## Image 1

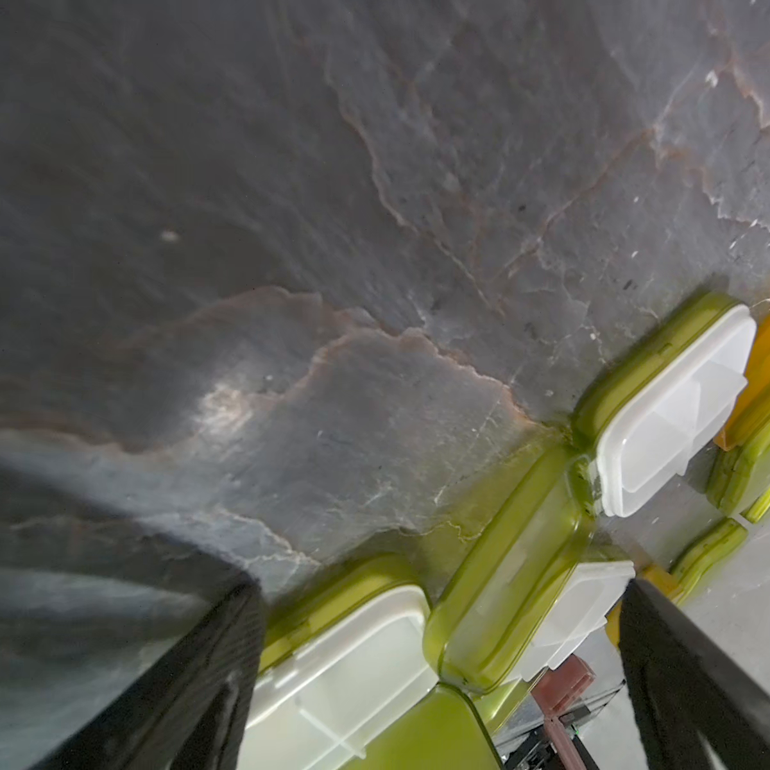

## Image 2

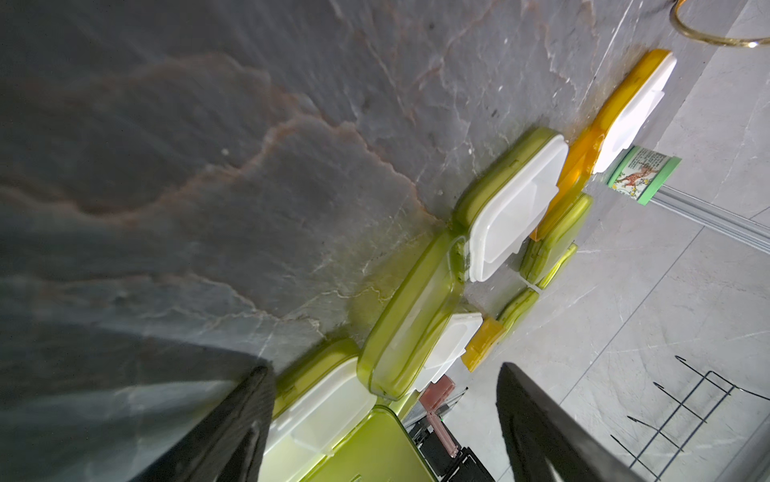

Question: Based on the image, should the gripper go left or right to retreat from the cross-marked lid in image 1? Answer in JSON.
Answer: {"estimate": "left"}

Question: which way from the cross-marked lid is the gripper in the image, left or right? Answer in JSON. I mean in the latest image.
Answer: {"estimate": "left"}

